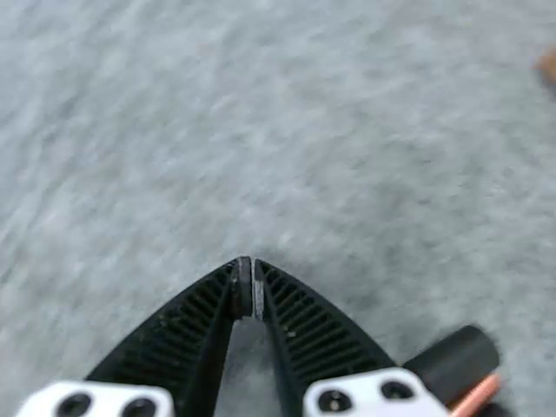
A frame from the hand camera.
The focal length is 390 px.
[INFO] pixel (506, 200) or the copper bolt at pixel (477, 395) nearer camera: the copper bolt at pixel (477, 395)
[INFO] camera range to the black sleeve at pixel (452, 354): 5.3 inches
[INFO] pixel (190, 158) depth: 5.6 inches
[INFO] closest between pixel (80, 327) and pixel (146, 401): pixel (146, 401)
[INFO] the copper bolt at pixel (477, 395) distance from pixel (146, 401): 4.4 inches
